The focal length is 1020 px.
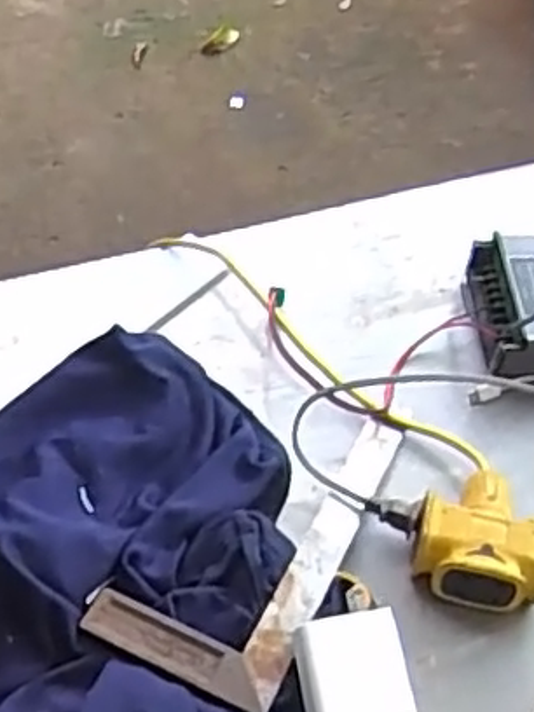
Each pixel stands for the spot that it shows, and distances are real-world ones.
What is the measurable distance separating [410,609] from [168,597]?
0.150 meters

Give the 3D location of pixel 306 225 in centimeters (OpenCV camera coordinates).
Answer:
(3.2, -10.7, 83.4)

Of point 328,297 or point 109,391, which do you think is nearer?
point 109,391

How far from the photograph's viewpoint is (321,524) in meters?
0.656

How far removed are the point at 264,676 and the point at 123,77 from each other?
188.6cm

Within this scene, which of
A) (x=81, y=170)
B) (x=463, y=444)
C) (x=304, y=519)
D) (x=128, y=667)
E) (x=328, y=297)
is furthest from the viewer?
(x=81, y=170)

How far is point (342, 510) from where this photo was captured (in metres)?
0.668

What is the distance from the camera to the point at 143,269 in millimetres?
809

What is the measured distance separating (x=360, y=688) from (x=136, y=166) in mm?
1656

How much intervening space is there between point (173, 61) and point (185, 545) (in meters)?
1.828

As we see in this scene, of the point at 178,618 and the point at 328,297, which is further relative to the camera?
the point at 328,297

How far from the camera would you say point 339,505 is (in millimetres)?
668

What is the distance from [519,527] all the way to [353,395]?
0.146 metres

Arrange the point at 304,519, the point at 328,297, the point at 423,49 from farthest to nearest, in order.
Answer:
the point at 423,49 > the point at 328,297 > the point at 304,519

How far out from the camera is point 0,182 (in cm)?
201.8

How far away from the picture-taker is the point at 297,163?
2080 mm

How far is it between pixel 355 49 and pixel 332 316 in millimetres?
1702

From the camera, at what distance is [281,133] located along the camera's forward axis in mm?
2146

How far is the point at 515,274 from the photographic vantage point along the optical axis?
0.759 m

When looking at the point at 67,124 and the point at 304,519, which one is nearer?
the point at 304,519

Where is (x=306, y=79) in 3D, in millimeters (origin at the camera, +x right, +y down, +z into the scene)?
(88, -628, 2261)

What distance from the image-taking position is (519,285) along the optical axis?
75.4 cm

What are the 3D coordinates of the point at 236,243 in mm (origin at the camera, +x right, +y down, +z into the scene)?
(-25, -92, 824)
